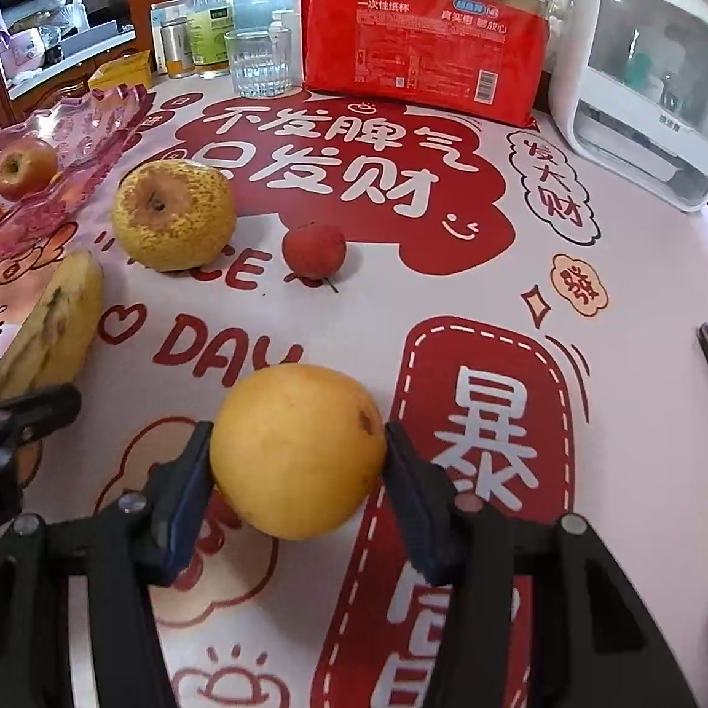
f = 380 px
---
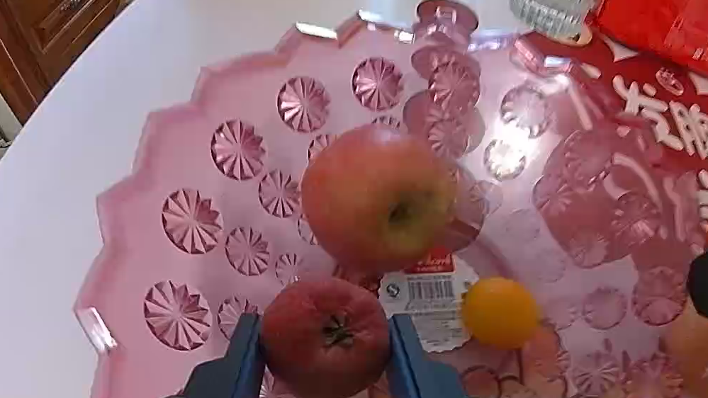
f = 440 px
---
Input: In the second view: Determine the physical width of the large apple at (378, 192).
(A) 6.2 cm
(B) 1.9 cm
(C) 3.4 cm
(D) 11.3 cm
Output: A
